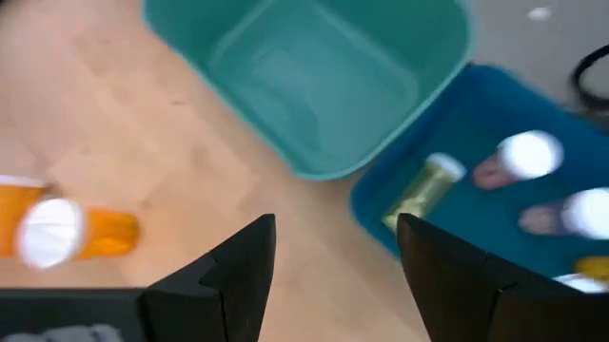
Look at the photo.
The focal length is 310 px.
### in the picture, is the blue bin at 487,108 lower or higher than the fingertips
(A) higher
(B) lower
A

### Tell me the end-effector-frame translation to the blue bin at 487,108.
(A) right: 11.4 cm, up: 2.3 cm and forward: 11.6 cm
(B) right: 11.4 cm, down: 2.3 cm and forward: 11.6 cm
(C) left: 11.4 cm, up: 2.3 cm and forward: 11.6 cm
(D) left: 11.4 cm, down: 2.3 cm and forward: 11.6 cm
A

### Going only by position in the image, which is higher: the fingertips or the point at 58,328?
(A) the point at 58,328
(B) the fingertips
B

